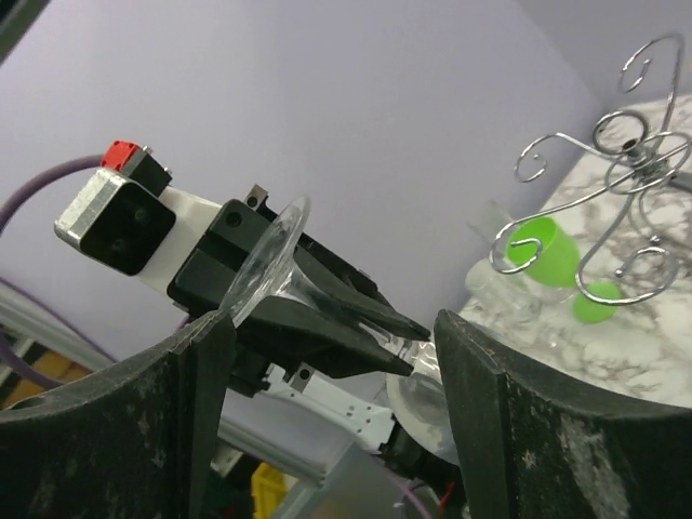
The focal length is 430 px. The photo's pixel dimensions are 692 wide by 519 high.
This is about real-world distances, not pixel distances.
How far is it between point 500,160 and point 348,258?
15.36 inches

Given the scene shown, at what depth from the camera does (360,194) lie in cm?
85.0

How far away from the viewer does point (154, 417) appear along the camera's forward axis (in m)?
0.09

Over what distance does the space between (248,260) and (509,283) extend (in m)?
0.62

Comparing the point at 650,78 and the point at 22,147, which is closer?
the point at 22,147

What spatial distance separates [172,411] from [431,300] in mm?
874

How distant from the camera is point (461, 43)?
2.747 feet

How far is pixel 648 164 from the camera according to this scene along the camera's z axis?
0.952ft

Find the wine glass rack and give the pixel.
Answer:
[633, 141]

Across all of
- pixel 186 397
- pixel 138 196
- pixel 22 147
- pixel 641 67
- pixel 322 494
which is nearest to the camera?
pixel 186 397

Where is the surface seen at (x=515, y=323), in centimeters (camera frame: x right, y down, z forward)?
(29.9, 11.0, 76.2)

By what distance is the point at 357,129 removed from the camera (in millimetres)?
822

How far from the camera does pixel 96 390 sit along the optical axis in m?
0.08

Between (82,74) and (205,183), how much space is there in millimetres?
259

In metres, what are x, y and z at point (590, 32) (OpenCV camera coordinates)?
(0.459, -0.436, 0.794)

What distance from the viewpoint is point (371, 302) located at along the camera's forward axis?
18.9 cm

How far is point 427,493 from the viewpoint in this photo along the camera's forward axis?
0.68 m

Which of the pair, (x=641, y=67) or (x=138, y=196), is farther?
(x=641, y=67)
